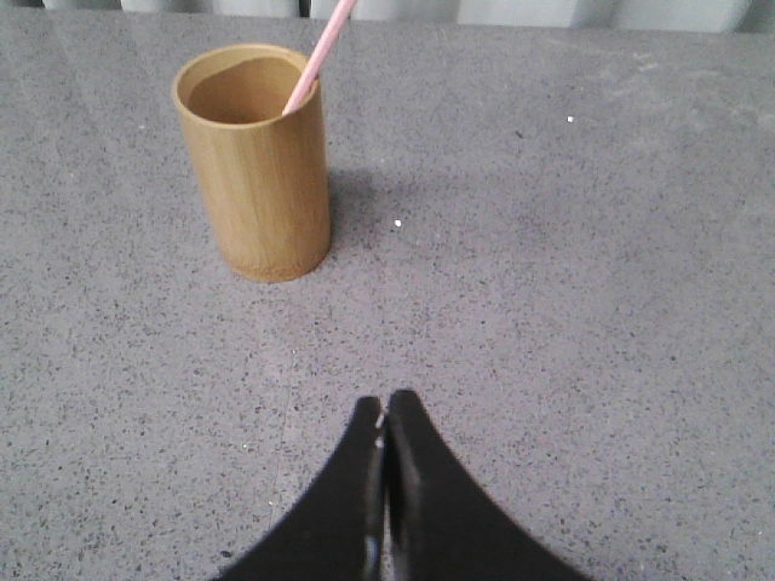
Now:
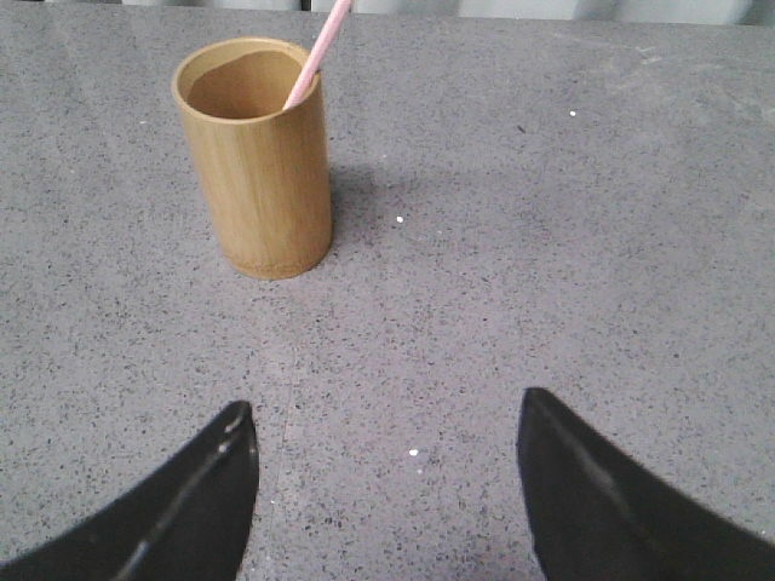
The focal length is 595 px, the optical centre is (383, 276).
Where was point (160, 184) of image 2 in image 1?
[159, 188]
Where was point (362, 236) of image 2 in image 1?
[361, 240]
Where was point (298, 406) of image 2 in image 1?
[296, 407]
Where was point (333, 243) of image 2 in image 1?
[332, 247]
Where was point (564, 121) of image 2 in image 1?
[562, 127]
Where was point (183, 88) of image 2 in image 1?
[183, 94]
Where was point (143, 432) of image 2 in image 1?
[141, 434]
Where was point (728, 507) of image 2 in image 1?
[725, 508]
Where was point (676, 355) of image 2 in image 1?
[673, 357]
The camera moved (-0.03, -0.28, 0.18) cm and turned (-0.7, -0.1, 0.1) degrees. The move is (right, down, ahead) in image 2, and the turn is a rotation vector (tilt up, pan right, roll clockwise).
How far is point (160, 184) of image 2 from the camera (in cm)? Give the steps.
In image 1: (159, 188)
Lens distortion: small
Without the rotation = (159, 188) rotated by (0.7, 0.1, -0.1) degrees = (160, 181)
Disparity in y = 181 - 184 = -3 px, too small to triangulate
Estimated depth ~ 46.0 cm
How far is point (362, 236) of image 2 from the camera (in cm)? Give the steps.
In image 1: (361, 240)
Lens distortion: small
Without the rotation = (361, 240) rotated by (0.7, 0.1, -0.1) degrees = (362, 233)
Disparity in y = 233 - 236 = -3 px, too small to triangulate
Estimated depth ~ 43.0 cm
